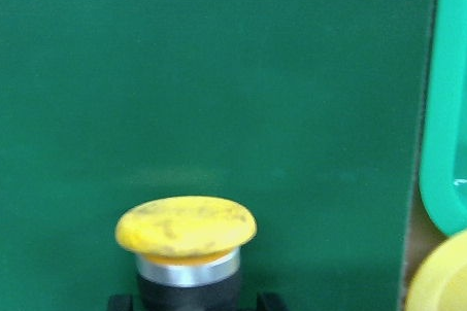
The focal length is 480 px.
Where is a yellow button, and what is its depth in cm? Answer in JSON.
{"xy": [179, 228], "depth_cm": 13.4}
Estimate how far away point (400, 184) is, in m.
0.156
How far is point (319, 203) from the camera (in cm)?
15.6
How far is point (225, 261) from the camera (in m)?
0.137
